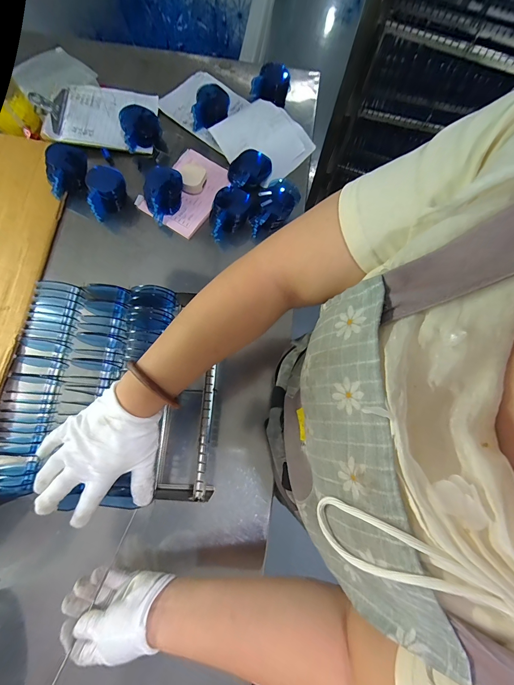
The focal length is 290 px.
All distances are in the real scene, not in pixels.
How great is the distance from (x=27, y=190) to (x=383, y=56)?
31.94 inches

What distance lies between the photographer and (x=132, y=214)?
59.3 cm

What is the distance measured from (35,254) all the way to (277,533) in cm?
65.5

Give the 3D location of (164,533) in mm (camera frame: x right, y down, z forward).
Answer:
(-150, 308, 477)

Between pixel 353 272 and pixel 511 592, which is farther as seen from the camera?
pixel 353 272

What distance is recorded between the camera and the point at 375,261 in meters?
0.238

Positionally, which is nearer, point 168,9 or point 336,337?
point 336,337

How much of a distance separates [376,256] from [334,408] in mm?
125

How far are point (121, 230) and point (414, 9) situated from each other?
27.69 inches

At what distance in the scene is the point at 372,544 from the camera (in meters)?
0.185

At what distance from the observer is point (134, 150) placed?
62.0cm

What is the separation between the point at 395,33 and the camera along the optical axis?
0.564 meters

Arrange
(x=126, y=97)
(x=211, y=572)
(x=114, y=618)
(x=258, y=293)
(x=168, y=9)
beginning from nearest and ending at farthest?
(x=258, y=293) < (x=114, y=618) < (x=211, y=572) < (x=126, y=97) < (x=168, y=9)

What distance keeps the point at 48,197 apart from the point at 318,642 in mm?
794

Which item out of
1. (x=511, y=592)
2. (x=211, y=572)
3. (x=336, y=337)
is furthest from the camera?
(x=211, y=572)

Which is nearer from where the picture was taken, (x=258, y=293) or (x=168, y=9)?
(x=258, y=293)

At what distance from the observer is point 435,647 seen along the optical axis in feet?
0.562

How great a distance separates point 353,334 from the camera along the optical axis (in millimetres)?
218

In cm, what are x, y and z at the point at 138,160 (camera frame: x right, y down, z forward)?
(-25.4, -39.0, 63.2)

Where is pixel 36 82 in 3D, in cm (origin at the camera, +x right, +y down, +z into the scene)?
(-49.4, -58.1, 65.8)

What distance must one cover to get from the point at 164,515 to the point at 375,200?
0.544 metres

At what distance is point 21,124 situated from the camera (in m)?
0.600

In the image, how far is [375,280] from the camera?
209 millimetres
